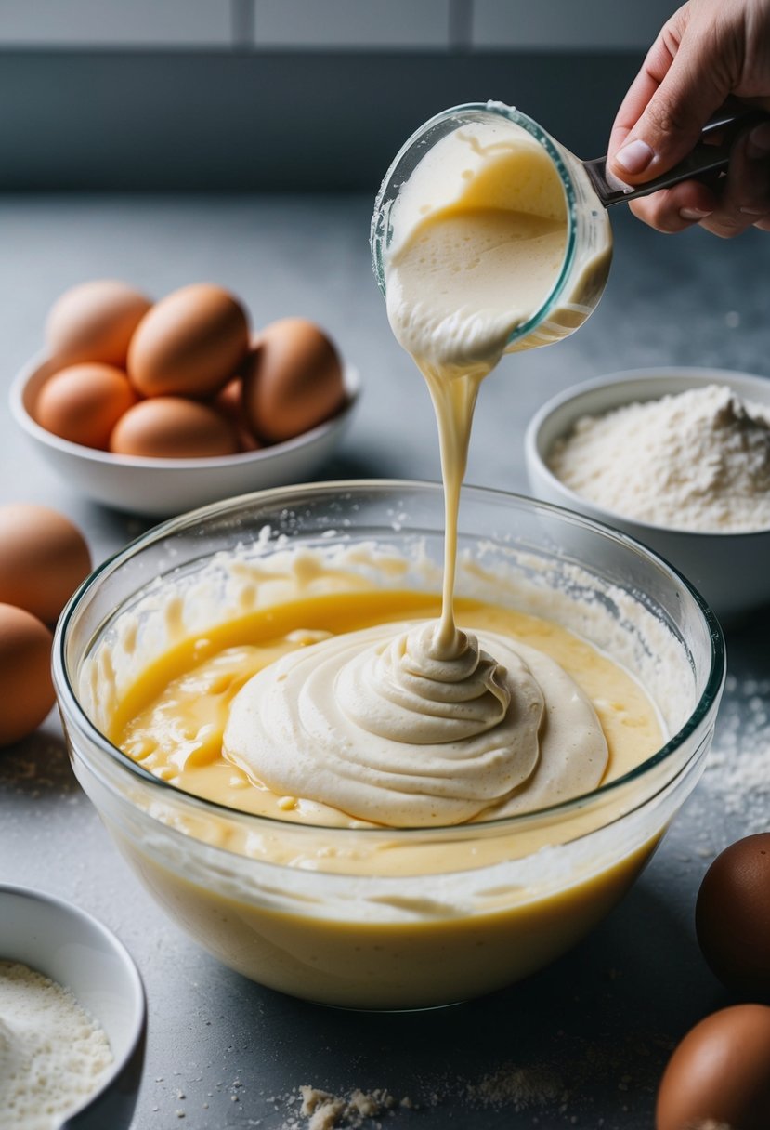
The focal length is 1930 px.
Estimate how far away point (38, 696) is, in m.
0.764
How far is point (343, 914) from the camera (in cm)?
61.5
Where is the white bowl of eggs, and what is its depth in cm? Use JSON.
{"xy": [179, 398], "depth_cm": 95.7}
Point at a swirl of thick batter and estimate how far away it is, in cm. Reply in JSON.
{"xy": [417, 727], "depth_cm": 67.6}
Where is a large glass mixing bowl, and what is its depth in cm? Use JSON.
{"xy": [388, 874], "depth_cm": 62.1}
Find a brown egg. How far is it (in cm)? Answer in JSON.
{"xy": [173, 430], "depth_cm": 92.3}
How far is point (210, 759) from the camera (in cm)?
69.8
